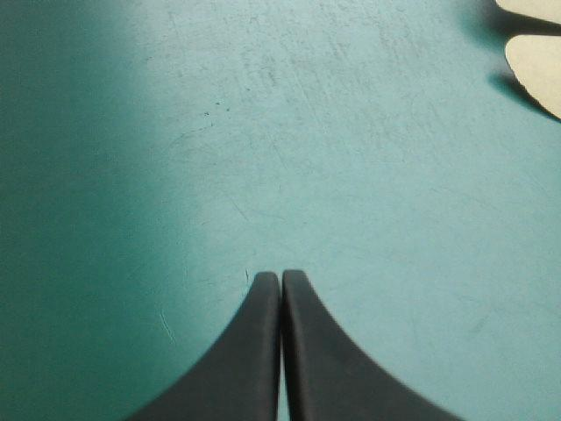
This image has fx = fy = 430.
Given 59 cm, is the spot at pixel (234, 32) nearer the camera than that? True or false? true
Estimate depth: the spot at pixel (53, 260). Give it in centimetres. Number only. 26.8
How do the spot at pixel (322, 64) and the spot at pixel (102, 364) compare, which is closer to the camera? spot at pixel (102, 364)
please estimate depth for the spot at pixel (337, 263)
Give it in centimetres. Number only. 28.3
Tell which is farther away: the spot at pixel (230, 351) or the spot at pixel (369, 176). spot at pixel (369, 176)
